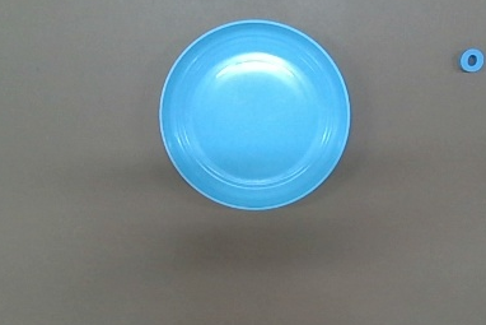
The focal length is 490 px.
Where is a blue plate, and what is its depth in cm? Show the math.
Pixel: (255, 105)
Edges: (160, 115), (349, 115)
Size in the image = 349 − 160 = 189 px
Actual size ≈ 19.5 cm
Depth = focal length × actual size / size in the image = 490 × 19.5 / 189 = 50.6 cm
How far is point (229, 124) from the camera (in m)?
0.53
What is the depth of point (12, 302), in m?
0.57
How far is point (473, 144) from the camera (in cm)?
54.7
